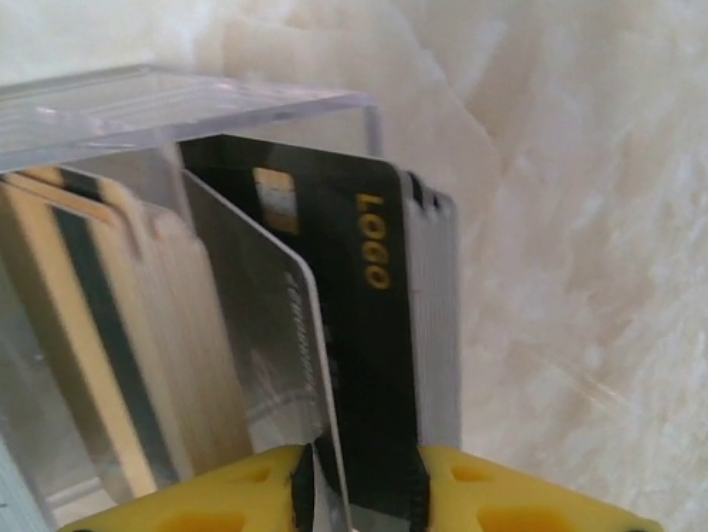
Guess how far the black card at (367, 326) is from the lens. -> 0.087 metres
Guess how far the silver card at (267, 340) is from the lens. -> 0.095 metres
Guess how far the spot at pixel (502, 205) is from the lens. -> 0.195 metres
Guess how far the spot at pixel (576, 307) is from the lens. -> 0.239 metres
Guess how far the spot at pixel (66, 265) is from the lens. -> 0.086 metres
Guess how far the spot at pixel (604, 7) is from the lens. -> 0.182 metres
